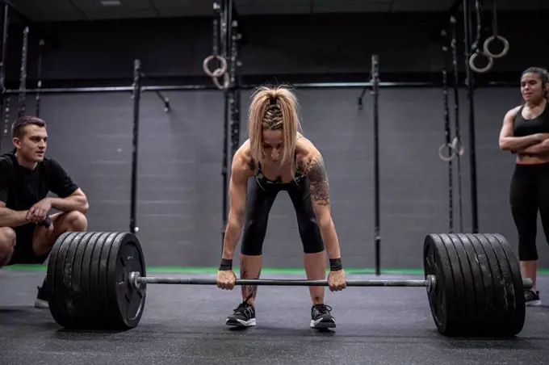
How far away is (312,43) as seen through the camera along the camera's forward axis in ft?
16.4

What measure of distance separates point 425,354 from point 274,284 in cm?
63

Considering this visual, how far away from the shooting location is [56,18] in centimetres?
512

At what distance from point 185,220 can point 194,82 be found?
1532 mm

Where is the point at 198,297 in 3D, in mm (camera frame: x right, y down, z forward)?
(-483, 728, 2855)

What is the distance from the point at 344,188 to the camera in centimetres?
482

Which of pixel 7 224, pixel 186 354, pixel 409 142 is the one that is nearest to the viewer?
pixel 186 354

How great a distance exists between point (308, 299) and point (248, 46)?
126 inches

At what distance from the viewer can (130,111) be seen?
502 cm

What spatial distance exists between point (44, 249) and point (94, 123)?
2.92 metres

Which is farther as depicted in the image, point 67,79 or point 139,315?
point 67,79

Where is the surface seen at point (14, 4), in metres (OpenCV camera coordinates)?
(-2.69, -1.84, 4.67)

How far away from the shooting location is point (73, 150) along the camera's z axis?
5035 millimetres

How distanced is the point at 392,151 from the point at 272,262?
175cm

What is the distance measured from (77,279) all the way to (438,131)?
13.2 feet

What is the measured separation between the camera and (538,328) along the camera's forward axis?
1.93m

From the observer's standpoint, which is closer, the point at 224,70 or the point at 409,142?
the point at 224,70

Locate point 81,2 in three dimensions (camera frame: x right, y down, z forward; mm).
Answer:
(-2041, -1904, 4781)

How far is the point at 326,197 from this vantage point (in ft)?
6.05

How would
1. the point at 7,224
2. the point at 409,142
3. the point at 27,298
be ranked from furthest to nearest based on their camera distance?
the point at 409,142 > the point at 27,298 > the point at 7,224

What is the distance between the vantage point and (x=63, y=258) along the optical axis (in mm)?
1879

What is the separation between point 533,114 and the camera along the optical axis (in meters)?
2.53
